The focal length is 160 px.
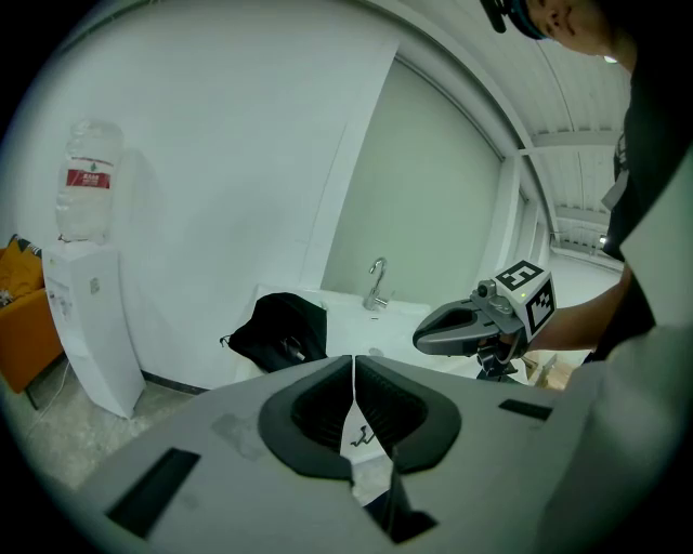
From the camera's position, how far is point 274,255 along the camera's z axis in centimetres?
62.4

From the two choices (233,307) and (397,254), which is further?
(397,254)

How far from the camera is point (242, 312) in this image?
0.627 m

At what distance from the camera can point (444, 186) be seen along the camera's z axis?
3.315 feet

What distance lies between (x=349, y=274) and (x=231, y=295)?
0.593m

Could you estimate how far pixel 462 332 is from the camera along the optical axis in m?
0.167

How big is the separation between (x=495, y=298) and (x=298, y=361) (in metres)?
0.358

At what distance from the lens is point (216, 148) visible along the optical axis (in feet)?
1.400

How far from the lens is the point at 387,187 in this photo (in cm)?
86.1

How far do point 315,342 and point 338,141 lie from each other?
0.763m

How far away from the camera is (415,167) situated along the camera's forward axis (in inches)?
35.07

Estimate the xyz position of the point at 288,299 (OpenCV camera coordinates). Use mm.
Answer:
(-182, 71, 479)

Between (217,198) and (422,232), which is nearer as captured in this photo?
(217,198)

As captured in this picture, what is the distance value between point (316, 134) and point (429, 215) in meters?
0.852

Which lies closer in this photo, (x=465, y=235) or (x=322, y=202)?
(x=322, y=202)

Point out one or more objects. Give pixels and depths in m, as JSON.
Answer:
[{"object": "black bag", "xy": [280, 331], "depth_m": 0.337}]

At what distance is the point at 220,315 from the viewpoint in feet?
1.948

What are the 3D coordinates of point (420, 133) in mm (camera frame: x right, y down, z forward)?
(491, -968, 842)
